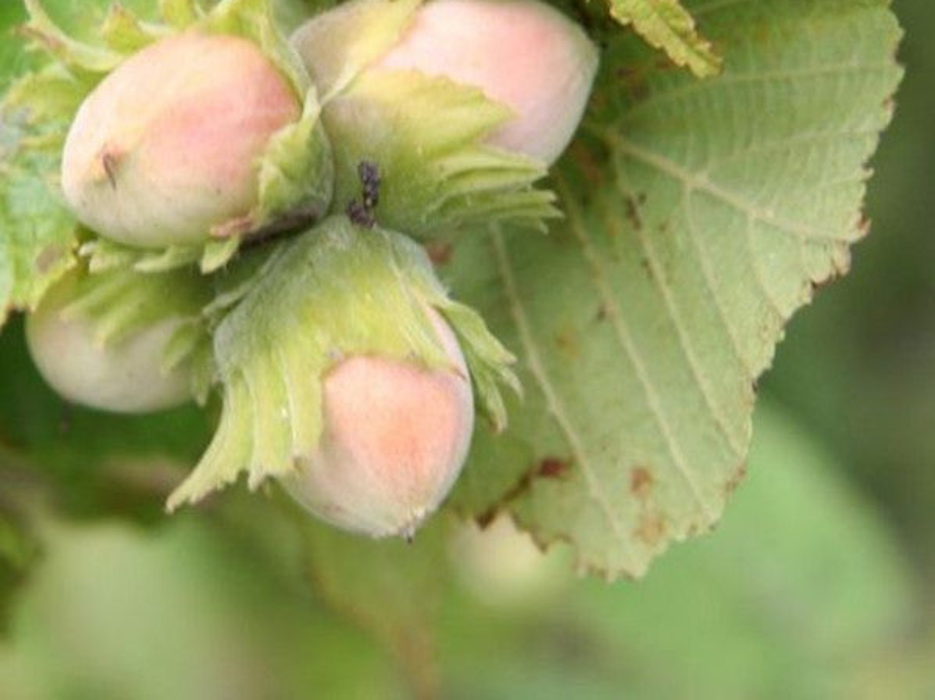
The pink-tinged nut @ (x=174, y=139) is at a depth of 8.2 inches.
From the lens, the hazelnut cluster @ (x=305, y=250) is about 8.6 inches away.
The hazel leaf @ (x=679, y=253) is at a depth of 9.2 inches.
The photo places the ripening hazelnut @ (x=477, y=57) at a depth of 8.6 inches.
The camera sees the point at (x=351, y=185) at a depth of 8.6 inches.
